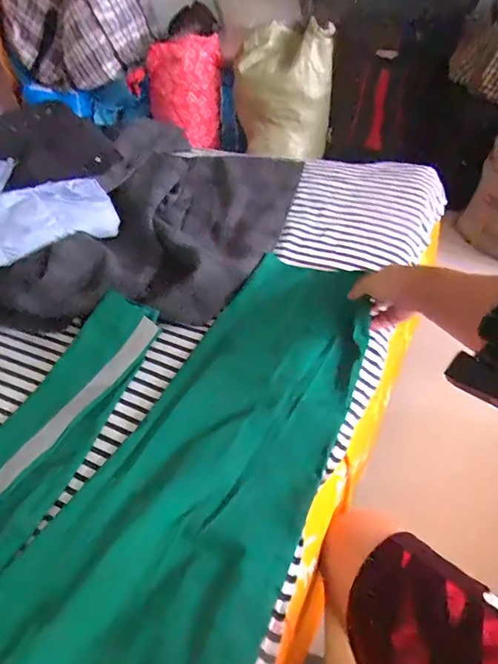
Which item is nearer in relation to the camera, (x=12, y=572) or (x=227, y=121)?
(x=12, y=572)

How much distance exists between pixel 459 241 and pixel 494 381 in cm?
115.4

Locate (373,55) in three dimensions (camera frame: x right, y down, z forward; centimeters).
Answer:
(40.4, -89.3, 146.1)

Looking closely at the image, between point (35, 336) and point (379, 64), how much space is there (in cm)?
136.4

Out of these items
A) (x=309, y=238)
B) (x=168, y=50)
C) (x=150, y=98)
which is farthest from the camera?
(x=150, y=98)

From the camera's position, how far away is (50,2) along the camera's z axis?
158.9 centimetres

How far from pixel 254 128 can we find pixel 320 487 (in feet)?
4.828

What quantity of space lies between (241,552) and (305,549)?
7.4 cm

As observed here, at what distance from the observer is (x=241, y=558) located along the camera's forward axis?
49.8 centimetres

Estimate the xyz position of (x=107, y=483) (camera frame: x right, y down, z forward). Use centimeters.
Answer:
(-17.8, 19.0, 56.6)

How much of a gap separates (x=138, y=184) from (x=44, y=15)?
46.88 inches

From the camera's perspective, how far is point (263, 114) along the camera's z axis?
1615 millimetres

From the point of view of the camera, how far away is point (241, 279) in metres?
0.761

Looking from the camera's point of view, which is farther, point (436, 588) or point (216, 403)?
point (216, 403)

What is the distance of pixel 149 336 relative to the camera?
2.249 ft

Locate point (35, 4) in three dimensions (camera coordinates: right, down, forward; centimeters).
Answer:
(-76.6, -117.2, 161.7)

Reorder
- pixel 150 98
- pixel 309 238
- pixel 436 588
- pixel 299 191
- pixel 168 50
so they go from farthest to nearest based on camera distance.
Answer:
1. pixel 150 98
2. pixel 168 50
3. pixel 299 191
4. pixel 309 238
5. pixel 436 588

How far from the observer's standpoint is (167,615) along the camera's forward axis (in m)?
0.471

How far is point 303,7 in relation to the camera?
57.61 inches

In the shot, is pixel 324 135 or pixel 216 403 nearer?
pixel 216 403

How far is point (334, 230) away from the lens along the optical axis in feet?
2.779

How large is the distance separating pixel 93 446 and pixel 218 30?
168.9 cm

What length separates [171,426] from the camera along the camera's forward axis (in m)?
0.613
